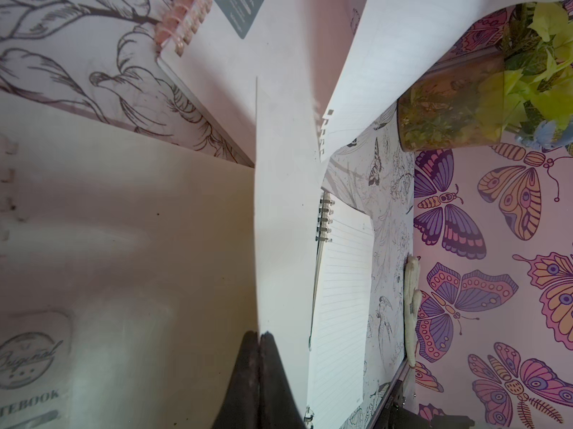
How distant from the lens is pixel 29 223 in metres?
0.080

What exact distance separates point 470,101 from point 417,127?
0.302 ft

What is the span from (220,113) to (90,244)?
96 mm

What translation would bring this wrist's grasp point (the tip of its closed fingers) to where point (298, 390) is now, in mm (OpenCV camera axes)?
(20, 94, 117)

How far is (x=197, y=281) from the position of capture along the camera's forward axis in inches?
5.62

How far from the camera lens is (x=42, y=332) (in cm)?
8.4

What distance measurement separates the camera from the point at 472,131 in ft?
1.677

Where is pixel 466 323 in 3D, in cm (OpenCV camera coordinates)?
(46.6, 26.7, 69.7)

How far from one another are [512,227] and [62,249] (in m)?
0.844

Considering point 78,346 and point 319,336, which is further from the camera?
point 319,336

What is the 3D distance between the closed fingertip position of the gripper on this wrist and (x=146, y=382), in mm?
74

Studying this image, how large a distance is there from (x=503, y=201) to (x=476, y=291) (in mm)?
223

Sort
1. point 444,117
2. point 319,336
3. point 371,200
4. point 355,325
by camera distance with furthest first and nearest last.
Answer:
1. point 444,117
2. point 371,200
3. point 355,325
4. point 319,336

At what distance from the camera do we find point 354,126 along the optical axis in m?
0.250

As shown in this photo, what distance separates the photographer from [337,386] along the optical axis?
0.297 m

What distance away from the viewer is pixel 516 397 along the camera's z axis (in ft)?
2.120

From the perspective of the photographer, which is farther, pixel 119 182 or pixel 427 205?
pixel 427 205

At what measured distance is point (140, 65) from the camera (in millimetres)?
111

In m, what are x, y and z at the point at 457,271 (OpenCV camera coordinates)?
(0.455, 0.144, 0.708)

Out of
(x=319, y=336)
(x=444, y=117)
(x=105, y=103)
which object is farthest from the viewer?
(x=444, y=117)

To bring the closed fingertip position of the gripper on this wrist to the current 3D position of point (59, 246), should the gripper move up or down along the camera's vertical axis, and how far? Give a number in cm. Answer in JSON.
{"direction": "up", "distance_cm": 3.6}

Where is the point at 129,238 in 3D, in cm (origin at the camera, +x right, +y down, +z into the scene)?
(-7.7, 1.1, 10.9)

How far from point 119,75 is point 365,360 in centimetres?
45.1

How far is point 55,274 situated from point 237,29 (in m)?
0.162

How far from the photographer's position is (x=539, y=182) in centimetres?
62.5

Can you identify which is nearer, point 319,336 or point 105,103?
point 105,103

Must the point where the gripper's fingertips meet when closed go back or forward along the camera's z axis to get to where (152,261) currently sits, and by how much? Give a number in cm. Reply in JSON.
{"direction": "forward", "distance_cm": 2.4}
